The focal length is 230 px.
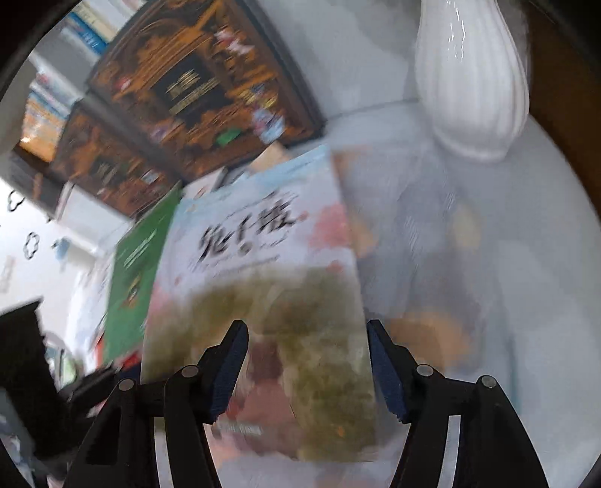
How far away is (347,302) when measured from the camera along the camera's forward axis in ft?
0.406

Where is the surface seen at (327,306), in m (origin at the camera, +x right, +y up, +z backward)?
(0.013, -0.023, -0.127)

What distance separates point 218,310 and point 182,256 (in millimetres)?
75

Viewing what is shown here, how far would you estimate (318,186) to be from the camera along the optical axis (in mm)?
169

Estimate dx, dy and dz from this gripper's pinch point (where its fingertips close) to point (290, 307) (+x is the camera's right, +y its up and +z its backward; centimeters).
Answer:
(-0.9, 1.2, -0.7)

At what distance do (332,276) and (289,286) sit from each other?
0.027 metres

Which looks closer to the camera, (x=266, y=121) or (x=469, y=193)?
(x=469, y=193)

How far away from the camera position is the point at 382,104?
201mm

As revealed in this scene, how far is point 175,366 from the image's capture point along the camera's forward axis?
0.452 feet

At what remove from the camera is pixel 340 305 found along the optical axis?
12.5 centimetres

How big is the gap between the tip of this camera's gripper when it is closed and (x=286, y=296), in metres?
0.023

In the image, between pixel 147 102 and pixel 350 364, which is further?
pixel 147 102

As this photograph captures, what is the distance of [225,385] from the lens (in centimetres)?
7.8

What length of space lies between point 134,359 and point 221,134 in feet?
0.818

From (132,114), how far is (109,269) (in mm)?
303

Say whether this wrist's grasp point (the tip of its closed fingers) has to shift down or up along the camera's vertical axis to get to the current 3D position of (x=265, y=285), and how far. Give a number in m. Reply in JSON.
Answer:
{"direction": "up", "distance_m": 0.023}

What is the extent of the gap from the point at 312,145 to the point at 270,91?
71mm

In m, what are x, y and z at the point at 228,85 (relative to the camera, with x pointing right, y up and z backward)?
(-0.069, 0.166, -0.156)

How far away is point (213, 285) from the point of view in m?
0.164

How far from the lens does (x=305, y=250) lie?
0.149 m

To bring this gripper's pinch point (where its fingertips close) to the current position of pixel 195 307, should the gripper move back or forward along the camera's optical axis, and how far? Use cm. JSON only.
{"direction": "forward", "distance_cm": 3.0}

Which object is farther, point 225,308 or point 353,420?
point 225,308

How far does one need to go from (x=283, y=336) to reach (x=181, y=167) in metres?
0.257

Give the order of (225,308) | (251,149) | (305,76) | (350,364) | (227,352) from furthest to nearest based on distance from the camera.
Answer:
(251,149) → (305,76) → (225,308) → (350,364) → (227,352)

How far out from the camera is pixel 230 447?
117mm

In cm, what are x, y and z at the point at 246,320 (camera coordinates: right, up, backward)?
(-3.7, -3.5, -14.2)

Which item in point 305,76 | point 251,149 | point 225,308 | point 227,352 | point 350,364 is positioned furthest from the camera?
point 251,149
